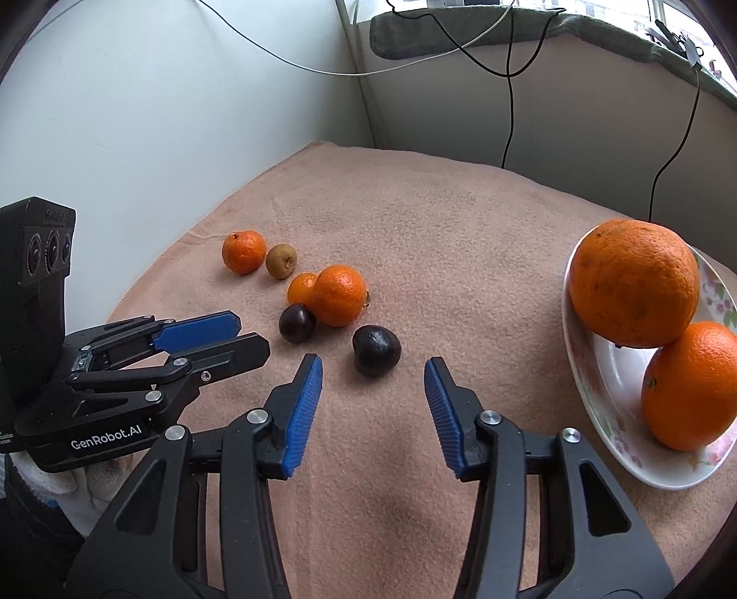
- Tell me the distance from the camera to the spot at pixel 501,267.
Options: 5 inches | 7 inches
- 7 inches
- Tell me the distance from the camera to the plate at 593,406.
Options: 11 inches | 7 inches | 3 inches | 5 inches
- 3 inches
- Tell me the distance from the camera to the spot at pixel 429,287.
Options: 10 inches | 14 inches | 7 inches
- 7 inches
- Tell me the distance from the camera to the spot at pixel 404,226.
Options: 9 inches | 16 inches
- 9 inches
